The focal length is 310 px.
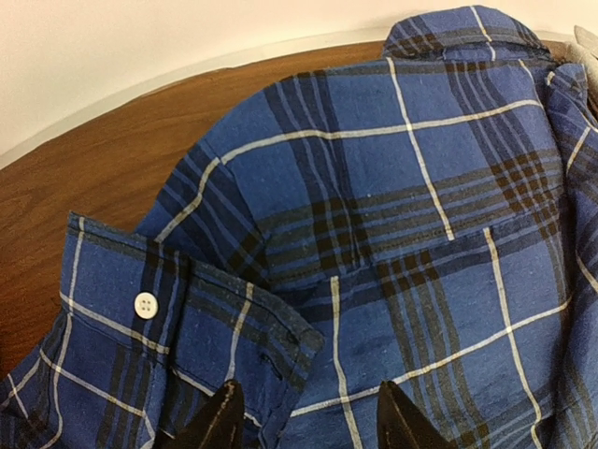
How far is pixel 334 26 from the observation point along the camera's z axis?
0.733ft

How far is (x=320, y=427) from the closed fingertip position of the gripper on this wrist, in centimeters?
5.0

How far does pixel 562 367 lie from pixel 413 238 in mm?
125

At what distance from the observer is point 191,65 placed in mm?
209

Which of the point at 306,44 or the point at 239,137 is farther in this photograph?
the point at 306,44

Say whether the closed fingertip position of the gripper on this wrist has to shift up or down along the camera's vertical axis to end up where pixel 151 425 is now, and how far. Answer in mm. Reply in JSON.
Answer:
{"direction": "down", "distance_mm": 38}

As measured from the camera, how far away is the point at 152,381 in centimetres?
12.7

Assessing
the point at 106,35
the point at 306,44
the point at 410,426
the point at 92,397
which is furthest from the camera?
the point at 306,44

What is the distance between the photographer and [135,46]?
0.179 m

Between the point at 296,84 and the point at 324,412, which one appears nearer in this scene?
the point at 324,412

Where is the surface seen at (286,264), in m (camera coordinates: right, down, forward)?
(-0.009, 0.013, 0.139)

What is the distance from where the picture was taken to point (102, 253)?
136 millimetres

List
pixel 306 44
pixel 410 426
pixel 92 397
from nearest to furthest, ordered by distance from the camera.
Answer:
pixel 410 426 < pixel 92 397 < pixel 306 44

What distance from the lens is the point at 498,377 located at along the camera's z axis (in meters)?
0.140

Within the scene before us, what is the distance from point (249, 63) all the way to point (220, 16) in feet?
0.144

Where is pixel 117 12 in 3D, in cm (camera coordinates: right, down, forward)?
(-12.7, -14.8, 14.8)

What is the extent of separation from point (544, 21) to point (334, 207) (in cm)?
39.7

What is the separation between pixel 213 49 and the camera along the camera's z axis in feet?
0.688

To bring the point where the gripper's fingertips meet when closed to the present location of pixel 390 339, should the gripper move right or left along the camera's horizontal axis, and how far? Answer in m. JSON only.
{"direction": "right", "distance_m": 0.040}

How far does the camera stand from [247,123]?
149 millimetres

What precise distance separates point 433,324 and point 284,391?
8.4cm

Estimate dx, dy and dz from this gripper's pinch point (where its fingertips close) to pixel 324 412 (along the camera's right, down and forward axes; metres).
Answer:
(0.007, 0.030, 0.037)

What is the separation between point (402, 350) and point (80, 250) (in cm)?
17.3

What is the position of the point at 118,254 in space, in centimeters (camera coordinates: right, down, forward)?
(-9.3, 1.0, 13.6)

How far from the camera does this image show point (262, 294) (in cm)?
12.7

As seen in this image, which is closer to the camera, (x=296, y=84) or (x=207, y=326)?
(x=207, y=326)

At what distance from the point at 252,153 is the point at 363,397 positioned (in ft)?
0.414
